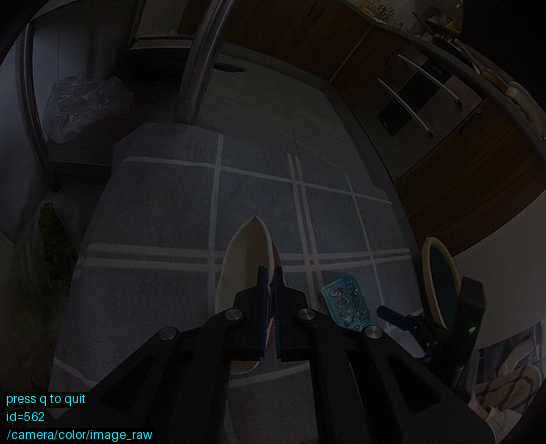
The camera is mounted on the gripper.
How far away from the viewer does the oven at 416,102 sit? 0.675 m
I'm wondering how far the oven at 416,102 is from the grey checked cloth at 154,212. 1.084 m
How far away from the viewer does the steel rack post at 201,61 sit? 0.192 m
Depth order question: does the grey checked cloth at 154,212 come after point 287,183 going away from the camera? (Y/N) N
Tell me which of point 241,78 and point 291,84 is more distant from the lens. Point 291,84
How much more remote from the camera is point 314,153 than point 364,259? 0.533 m
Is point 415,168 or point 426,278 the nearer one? Point 426,278
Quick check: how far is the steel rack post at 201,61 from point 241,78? 0.981 m
